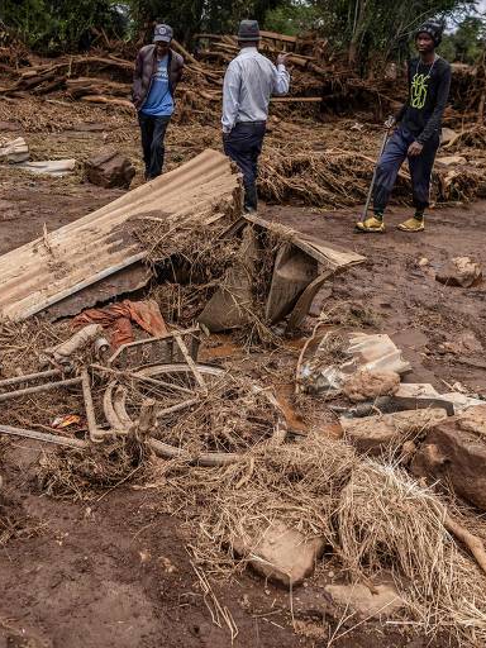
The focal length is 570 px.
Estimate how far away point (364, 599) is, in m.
2.434
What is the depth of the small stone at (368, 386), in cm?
377.8
